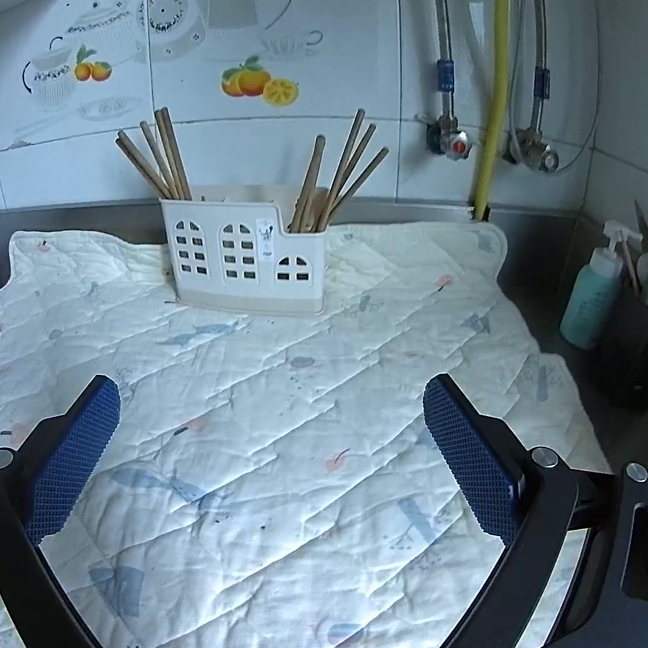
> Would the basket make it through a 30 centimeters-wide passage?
yep
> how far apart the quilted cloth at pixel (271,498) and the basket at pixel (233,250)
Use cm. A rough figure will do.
around 27 centimeters
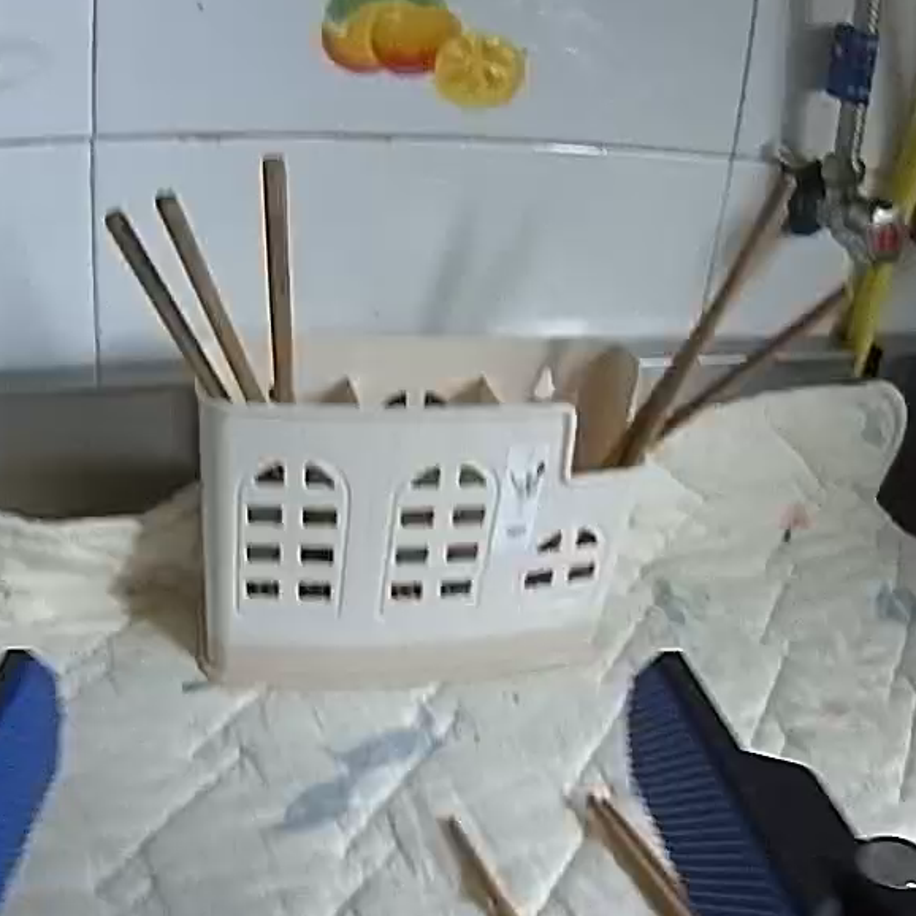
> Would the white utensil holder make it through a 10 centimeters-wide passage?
nope
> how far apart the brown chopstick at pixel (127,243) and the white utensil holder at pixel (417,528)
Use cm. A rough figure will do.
around 17 centimeters
